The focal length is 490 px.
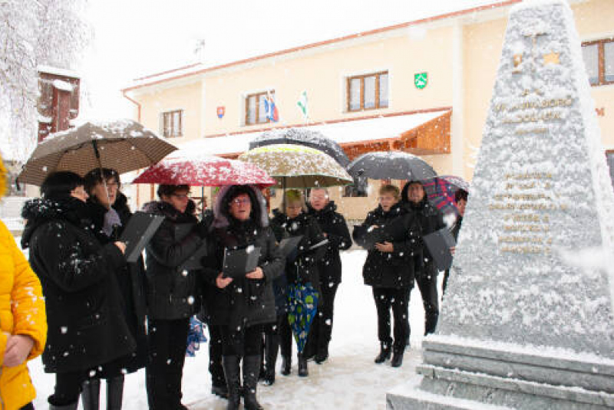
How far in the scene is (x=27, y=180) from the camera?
124 inches

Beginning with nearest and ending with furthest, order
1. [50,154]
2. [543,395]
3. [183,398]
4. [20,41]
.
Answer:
[543,395]
[50,154]
[183,398]
[20,41]

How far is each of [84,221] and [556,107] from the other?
273 centimetres

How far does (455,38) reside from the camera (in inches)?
531

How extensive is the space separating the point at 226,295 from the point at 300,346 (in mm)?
1174

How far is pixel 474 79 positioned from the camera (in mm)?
13766

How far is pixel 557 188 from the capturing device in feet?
8.89

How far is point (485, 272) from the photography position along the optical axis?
9.36 ft

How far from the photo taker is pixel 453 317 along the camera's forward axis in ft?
9.59

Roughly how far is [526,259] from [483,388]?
2.43 feet

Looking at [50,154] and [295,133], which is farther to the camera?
[295,133]

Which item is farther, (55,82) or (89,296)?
(55,82)

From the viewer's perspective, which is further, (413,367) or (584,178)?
(413,367)

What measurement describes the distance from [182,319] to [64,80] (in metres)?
2.42

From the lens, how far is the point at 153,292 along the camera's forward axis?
129 inches

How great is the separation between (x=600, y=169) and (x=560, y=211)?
0.39 meters

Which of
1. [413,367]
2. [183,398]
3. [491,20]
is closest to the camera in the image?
[183,398]

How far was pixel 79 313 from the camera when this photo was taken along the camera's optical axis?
2717 mm

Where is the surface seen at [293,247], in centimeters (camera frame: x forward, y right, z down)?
(380, -10, 33)

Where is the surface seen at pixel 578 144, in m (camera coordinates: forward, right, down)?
(2.69, 1.48, -0.33)

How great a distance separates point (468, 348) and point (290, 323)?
1946 millimetres

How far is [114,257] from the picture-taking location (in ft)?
9.06

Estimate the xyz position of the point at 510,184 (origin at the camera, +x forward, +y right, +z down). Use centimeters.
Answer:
(284, 117, -12)
